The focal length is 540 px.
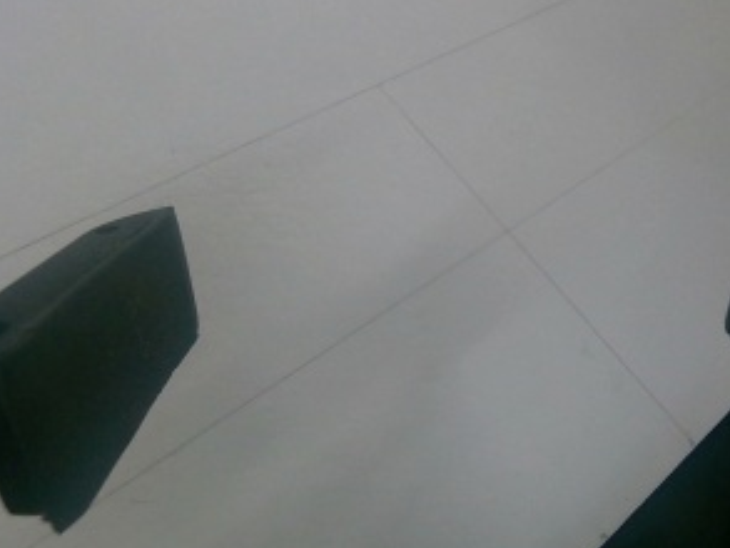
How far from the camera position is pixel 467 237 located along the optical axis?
22.0 centimetres

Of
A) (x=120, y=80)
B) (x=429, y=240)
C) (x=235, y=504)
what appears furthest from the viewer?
(x=120, y=80)

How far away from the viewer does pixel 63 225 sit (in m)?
0.21

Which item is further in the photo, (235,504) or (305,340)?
(305,340)

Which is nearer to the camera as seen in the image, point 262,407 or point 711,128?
point 262,407

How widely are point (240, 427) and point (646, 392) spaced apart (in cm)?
14.8

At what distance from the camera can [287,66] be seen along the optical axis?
254 mm

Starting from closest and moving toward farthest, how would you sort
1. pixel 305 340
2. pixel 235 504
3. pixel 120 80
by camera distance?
1. pixel 235 504
2. pixel 305 340
3. pixel 120 80

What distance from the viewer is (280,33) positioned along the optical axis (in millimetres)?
263

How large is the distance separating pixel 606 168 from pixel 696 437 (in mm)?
122

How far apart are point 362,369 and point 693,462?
0.13m

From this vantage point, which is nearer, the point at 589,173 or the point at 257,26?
the point at 589,173

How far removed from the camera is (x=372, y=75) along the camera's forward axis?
255 mm

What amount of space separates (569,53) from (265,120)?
158mm

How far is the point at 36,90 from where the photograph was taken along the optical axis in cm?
24.0

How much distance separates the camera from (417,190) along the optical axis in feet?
0.75

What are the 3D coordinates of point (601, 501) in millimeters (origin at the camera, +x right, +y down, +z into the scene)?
(82, 79, 177)

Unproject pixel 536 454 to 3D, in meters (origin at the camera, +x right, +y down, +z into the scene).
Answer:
(0.060, 0.063, 0.184)

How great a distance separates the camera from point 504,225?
0.22 m

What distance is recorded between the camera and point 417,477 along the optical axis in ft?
0.59

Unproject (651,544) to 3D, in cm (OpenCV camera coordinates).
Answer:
(9.7, 9.2, 17.3)

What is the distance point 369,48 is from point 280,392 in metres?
0.17

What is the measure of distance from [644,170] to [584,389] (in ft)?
0.37
